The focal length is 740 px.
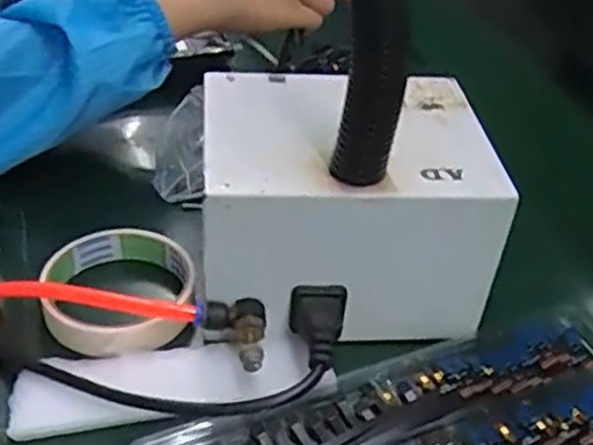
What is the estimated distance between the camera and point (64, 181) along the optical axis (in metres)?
0.599

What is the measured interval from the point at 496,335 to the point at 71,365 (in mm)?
229

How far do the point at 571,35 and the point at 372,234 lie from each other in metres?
1.293

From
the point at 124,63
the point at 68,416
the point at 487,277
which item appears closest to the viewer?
the point at 68,416

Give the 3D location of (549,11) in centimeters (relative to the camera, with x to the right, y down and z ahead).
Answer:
(51.6, -43.1, 150.9)

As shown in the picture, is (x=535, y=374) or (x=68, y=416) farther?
(x=535, y=374)

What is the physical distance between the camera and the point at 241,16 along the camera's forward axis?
1.857ft

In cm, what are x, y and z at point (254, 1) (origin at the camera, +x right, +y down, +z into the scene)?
(-3.3, -17.1, 57.1)

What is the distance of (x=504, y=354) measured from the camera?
0.400m

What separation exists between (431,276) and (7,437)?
8.89 inches

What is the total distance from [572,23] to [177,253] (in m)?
1.287

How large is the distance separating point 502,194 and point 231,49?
0.368 meters

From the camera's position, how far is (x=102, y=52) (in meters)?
0.478

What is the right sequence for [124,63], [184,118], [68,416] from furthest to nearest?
[184,118]
[124,63]
[68,416]

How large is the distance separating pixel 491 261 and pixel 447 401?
7.6 centimetres

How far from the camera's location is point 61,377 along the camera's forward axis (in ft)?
1.211

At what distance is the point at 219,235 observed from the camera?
0.360 meters

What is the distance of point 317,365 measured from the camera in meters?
0.361

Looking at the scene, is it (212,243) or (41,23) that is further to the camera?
(41,23)

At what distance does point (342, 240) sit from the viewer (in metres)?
0.372

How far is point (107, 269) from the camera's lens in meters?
0.461

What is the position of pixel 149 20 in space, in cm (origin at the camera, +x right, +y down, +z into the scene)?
(-10.2, -14.1, 51.3)

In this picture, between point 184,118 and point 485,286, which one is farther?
point 184,118
